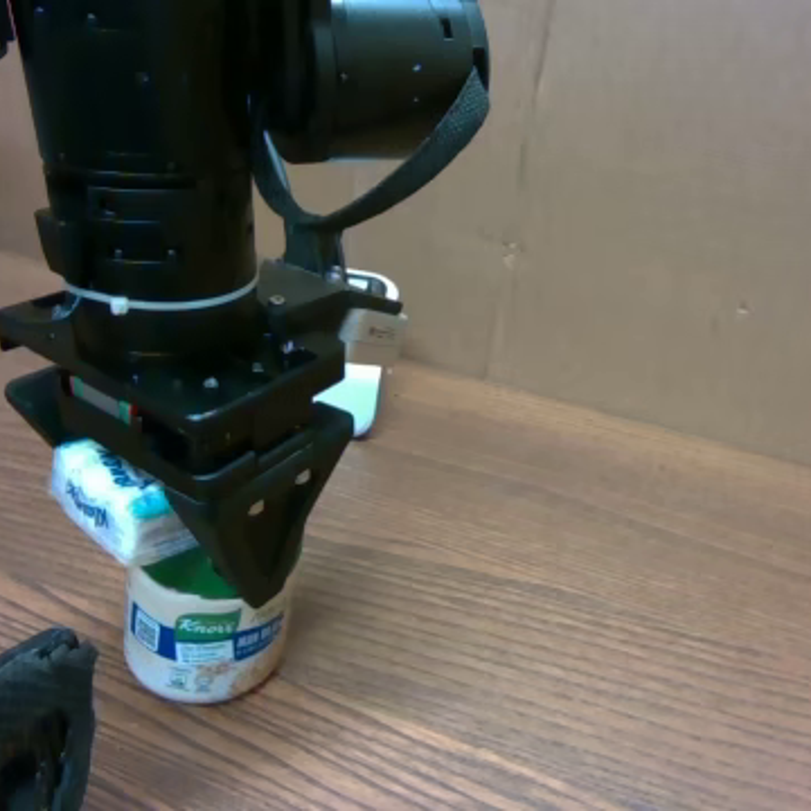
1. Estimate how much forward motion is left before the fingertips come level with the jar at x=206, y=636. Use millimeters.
137mm
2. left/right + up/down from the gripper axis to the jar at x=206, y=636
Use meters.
0.102m to the left, 0.120m down
